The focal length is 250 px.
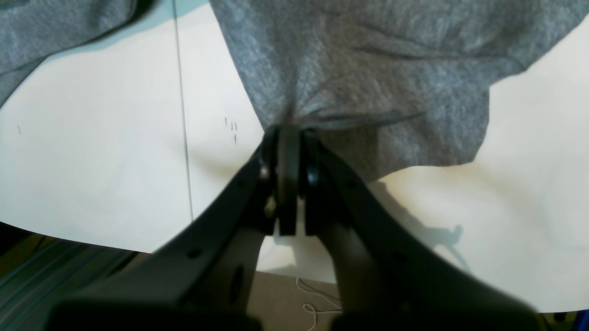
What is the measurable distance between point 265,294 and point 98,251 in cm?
102.8

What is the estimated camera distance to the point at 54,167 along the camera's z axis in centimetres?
20.8

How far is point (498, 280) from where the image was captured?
0.192m

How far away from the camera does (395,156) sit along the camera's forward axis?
15.2 centimetres

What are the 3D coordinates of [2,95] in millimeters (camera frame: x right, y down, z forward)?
(-226, -55, 189)

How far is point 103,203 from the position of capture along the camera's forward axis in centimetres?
21.4

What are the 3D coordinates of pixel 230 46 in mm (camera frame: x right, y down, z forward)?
(-38, -70, 148)

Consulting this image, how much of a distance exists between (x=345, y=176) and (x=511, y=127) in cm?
13.4

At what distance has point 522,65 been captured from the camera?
0.430 feet

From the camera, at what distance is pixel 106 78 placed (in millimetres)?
175

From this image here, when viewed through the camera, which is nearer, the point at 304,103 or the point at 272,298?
the point at 304,103

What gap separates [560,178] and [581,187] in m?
0.016

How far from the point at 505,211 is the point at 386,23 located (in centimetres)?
14.9

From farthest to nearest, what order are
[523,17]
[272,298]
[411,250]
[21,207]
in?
[272,298]
[21,207]
[523,17]
[411,250]

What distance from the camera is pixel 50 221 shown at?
0.230 meters

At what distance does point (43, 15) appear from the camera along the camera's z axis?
0.531 ft

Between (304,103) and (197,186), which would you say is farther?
(197,186)

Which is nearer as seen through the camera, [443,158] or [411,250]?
[411,250]

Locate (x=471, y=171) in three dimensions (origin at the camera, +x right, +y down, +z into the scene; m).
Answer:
(0.116, 0.003, 0.165)

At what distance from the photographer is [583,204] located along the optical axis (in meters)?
0.163

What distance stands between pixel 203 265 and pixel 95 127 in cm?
19.4

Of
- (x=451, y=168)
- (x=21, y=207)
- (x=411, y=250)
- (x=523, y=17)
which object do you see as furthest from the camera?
(x=21, y=207)

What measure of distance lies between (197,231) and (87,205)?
21.7cm
